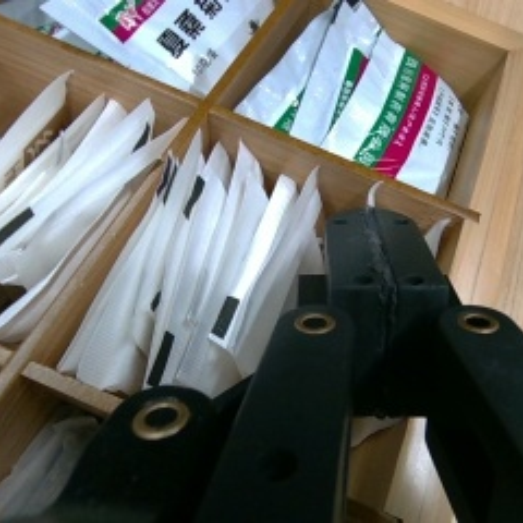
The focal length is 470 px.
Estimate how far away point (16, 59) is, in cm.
11.9
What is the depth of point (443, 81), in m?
0.159
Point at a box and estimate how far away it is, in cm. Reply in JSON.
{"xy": [5, 59], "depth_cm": 12.0}
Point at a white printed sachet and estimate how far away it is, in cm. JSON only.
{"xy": [399, 127], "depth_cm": 14.0}
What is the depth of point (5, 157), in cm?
11.1
